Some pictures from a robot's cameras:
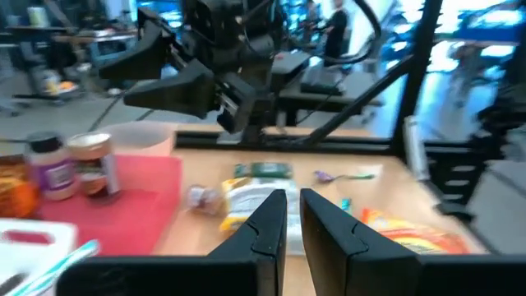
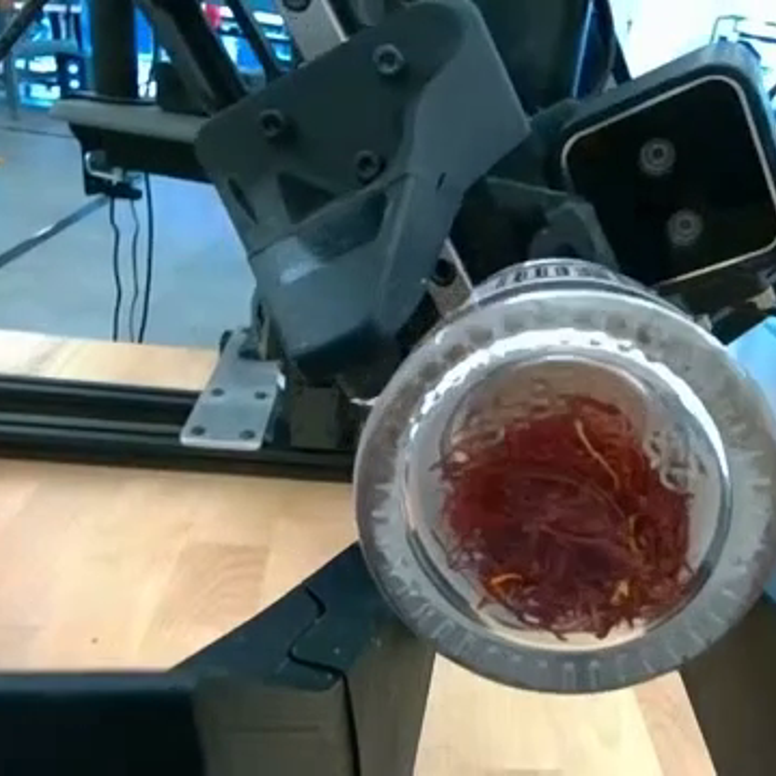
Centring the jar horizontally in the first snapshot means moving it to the right.
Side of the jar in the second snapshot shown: right.
